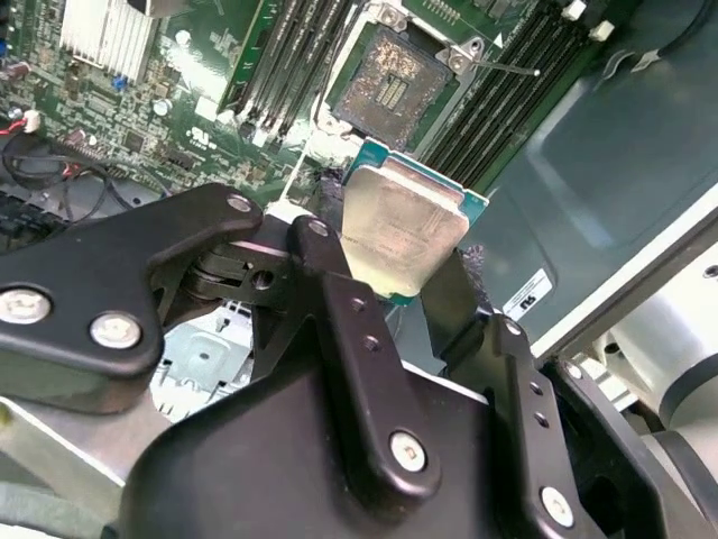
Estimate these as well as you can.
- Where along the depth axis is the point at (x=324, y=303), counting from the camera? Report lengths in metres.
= 0.084
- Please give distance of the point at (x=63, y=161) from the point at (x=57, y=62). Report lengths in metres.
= 0.064
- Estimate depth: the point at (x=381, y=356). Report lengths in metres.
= 0.077
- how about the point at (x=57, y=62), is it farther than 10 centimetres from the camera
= Yes
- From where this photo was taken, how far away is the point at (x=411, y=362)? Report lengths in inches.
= 11.8
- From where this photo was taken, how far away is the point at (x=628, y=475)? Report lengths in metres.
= 0.087
